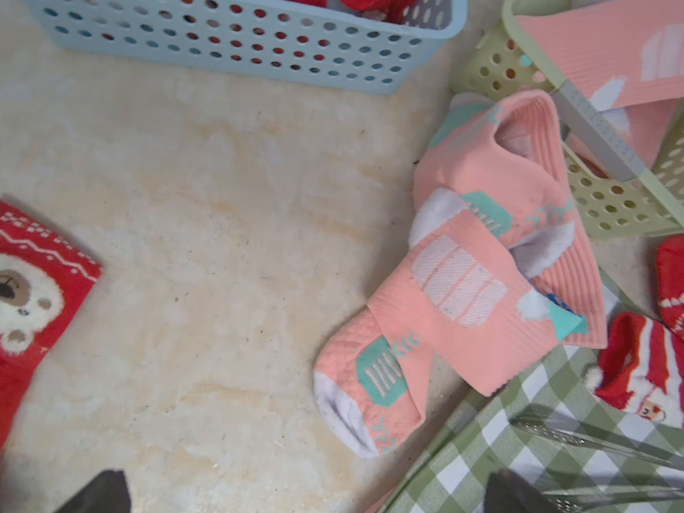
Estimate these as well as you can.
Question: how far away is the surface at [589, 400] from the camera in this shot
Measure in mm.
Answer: 334 mm

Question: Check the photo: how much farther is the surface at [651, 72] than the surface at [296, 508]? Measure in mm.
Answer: 96 mm

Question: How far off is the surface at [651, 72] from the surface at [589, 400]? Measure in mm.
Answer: 265 mm

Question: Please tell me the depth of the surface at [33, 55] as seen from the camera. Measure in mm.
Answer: 245 mm

